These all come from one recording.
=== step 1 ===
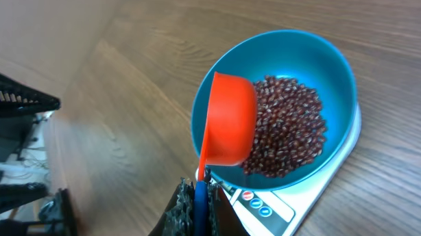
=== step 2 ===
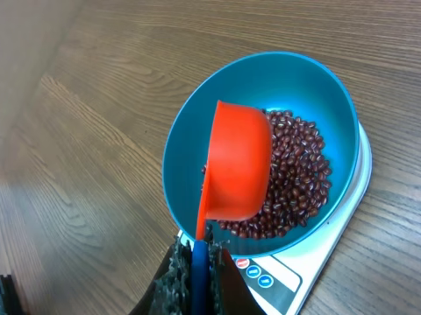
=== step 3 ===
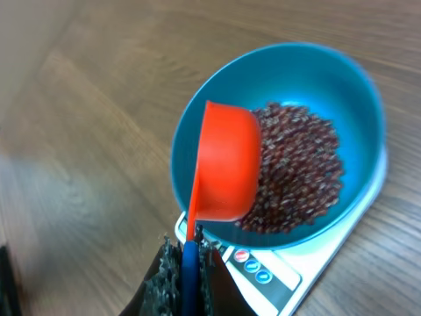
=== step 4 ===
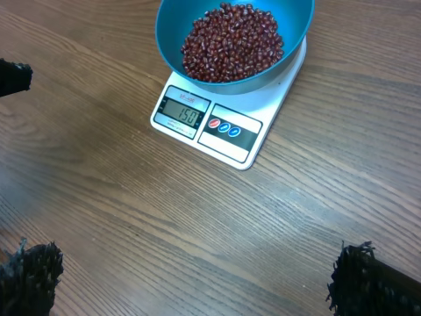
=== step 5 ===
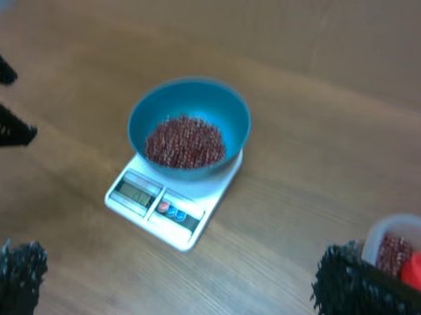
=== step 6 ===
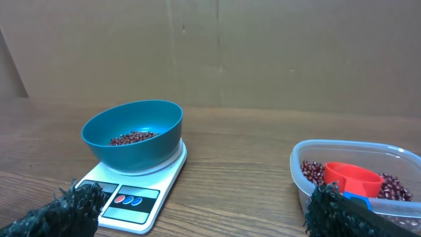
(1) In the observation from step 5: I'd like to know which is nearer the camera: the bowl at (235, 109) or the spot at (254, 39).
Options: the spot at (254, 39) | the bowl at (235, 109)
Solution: the bowl at (235, 109)
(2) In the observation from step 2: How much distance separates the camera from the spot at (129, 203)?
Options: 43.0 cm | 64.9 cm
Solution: 43.0 cm
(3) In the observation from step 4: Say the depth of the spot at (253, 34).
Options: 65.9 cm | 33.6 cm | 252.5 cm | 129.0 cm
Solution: 33.6 cm
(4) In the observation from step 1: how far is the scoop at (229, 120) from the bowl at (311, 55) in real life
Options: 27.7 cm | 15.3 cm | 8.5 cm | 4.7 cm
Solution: 15.3 cm
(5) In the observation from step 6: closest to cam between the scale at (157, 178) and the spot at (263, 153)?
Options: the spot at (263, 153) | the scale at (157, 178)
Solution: the scale at (157, 178)
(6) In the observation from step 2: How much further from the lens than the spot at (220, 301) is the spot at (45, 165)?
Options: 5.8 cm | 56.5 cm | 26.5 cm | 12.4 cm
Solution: 56.5 cm
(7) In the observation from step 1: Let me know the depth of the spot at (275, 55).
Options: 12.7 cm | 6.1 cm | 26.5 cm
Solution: 26.5 cm
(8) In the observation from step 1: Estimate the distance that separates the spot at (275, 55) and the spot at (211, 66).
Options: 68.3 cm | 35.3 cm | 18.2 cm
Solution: 18.2 cm
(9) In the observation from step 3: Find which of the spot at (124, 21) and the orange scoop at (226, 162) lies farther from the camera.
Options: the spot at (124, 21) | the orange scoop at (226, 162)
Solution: the spot at (124, 21)
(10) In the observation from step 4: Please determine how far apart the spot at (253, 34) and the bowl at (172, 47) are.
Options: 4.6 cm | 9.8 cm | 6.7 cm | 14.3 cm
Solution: 9.8 cm
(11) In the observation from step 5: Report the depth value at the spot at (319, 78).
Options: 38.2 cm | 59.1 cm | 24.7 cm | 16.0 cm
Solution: 59.1 cm
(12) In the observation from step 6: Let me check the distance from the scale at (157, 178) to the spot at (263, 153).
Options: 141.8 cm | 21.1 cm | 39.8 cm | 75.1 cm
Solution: 21.1 cm
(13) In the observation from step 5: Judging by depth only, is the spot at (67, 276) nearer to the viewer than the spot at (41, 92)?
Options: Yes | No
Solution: Yes
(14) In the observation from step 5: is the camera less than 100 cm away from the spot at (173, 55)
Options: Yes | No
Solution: Yes
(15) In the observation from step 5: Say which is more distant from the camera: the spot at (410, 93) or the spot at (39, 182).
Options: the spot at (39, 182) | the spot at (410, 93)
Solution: the spot at (410, 93)
